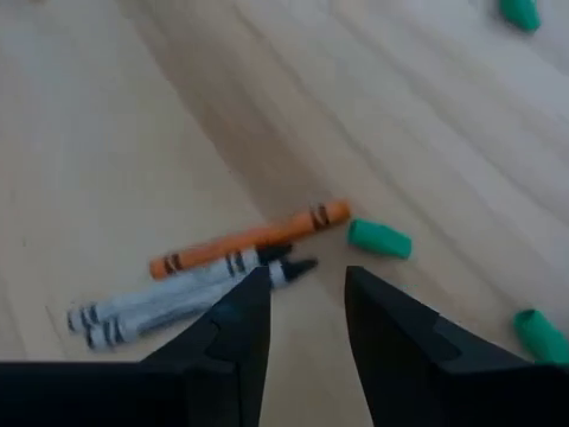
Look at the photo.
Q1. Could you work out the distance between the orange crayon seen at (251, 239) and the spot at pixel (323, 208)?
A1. 3.1 cm

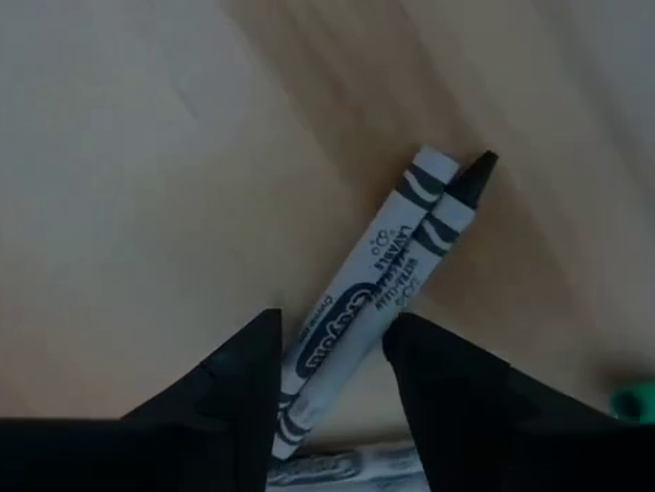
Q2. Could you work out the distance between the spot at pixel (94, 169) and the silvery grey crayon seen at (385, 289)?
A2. 7.2 cm

